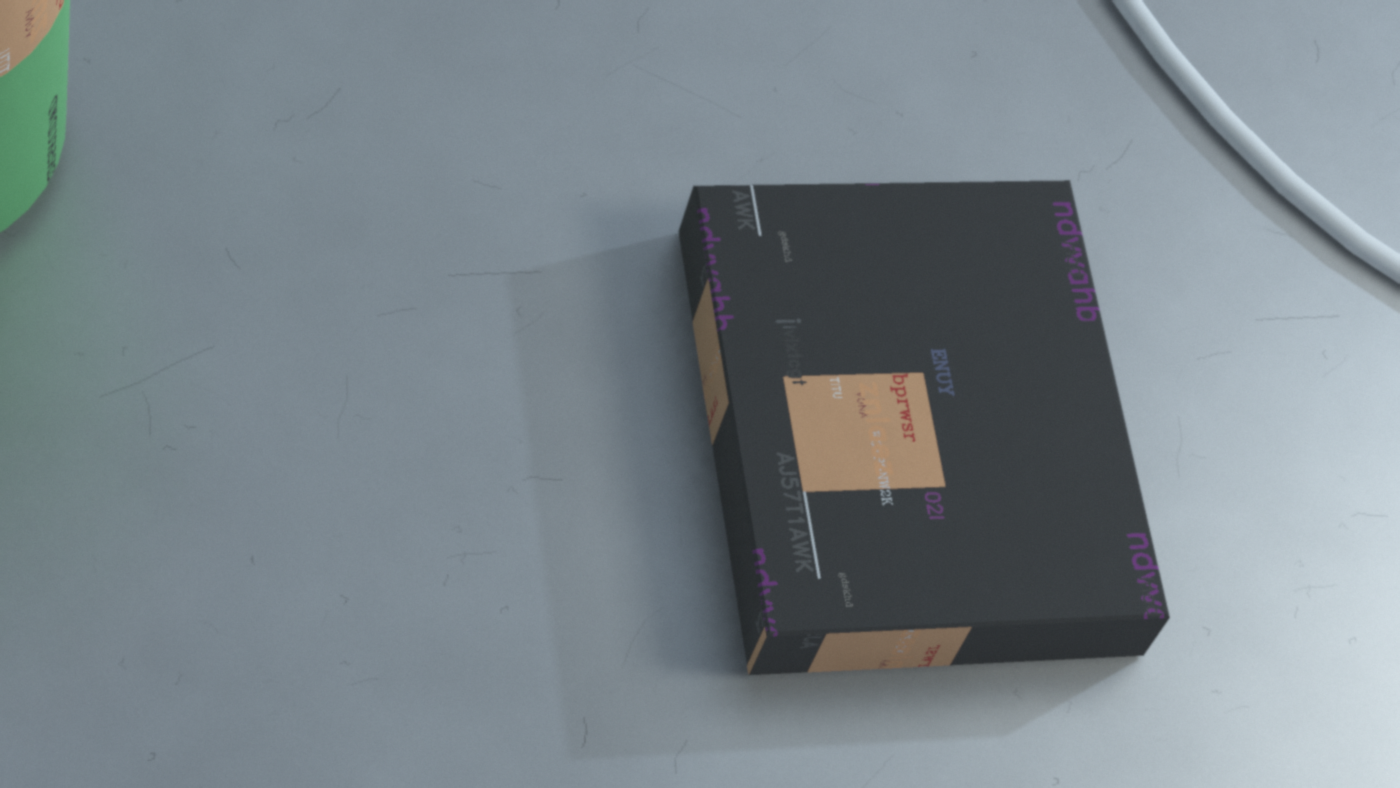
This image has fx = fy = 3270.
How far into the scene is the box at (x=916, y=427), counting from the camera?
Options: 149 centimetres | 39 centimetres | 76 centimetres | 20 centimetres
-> 76 centimetres
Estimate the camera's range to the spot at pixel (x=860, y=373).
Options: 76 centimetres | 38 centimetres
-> 76 centimetres
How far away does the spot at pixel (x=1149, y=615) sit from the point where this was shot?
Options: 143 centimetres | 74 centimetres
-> 74 centimetres
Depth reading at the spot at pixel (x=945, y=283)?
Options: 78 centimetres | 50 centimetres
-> 78 centimetres
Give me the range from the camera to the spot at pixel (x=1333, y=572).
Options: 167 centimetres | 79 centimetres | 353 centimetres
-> 79 centimetres
